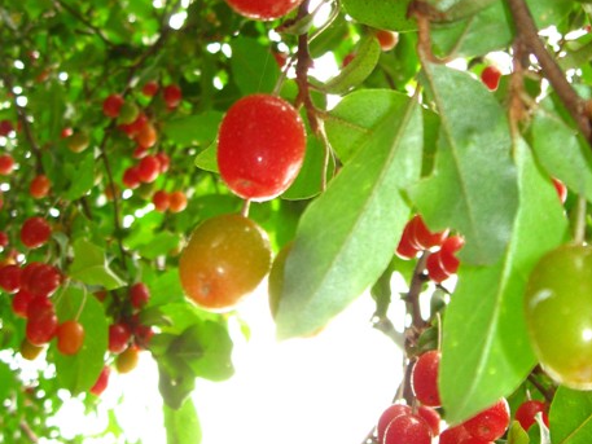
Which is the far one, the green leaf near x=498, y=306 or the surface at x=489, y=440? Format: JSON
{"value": "surface at x=489, y=440"}
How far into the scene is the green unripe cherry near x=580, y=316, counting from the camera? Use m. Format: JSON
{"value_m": 0.164}
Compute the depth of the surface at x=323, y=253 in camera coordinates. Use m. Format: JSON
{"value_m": 0.189}
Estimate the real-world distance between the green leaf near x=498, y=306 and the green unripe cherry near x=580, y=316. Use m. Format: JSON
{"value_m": 0.023}
